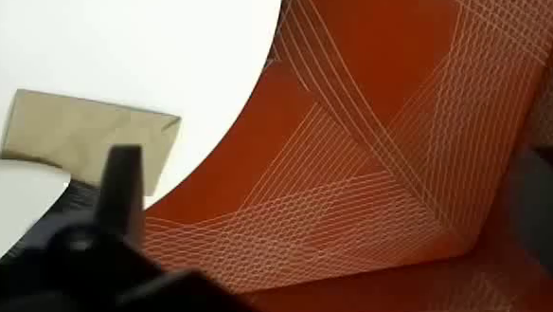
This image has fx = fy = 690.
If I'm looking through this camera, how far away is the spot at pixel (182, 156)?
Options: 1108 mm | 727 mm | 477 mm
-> 727 mm
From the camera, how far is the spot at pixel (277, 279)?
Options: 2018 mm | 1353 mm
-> 1353 mm
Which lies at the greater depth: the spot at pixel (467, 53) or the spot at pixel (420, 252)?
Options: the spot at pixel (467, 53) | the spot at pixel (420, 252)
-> the spot at pixel (420, 252)
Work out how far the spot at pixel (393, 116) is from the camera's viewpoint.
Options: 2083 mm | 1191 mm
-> 1191 mm
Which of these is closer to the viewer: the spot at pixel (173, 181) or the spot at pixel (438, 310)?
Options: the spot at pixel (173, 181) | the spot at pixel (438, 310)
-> the spot at pixel (173, 181)
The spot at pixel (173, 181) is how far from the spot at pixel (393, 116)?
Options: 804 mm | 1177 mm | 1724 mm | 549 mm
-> 549 mm
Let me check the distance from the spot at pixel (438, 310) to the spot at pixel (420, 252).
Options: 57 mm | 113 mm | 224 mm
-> 113 mm
